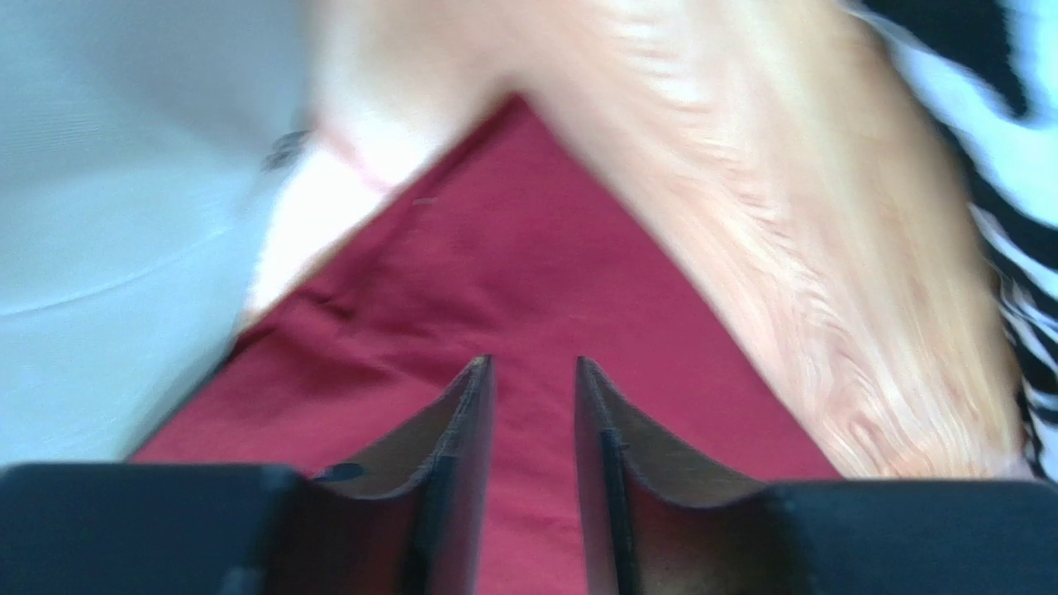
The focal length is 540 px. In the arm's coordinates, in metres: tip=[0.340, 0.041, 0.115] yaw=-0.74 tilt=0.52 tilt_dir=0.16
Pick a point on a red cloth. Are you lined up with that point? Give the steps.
Red cloth: pixel (505, 267)
Spot straight below the gripper: (455, 239)
Gap right in the image ≈ 0.023 m
Gap up in the image ≈ -0.016 m
Image right, in the arm's axes = (cos(yaw), sin(yaw)) = (cos(-0.74), sin(-0.74)) = (0.738, -0.674)
Image up, in the arm's axes = (-sin(yaw), cos(yaw)) = (0.674, 0.738)
Move = gap right × image right + gap up × image up = 0.023 × (0.738, -0.674) + (-0.016) × (0.674, 0.738) = (0.006, -0.027) m
Target = tip + move = (0.340, 0.041) + (0.006, -0.027) = (0.346, 0.014) m
Length of the move = √(0.006² + (-0.027)²) = 0.028 m
Lined up (within 0.02 m)? 0.028 ≥ 0.02, so no
